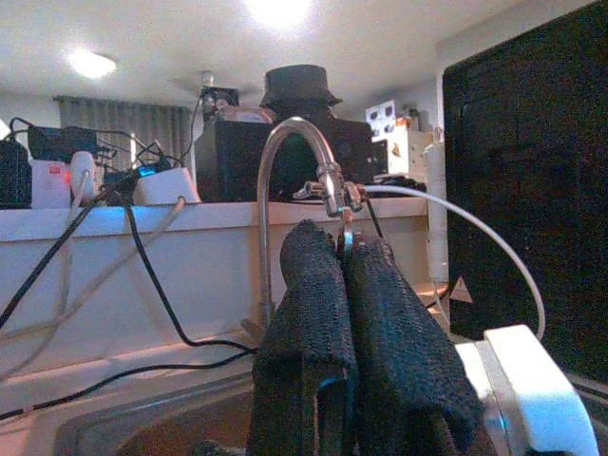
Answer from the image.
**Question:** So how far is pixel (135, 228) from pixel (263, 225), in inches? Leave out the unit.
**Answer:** 6

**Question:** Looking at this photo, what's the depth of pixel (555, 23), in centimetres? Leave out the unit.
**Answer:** 42

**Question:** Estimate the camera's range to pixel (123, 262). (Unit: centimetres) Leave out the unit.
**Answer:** 49

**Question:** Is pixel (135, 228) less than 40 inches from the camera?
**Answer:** Yes.

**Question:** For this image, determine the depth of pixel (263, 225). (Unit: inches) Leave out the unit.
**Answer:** 20

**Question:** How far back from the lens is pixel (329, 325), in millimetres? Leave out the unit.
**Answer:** 63

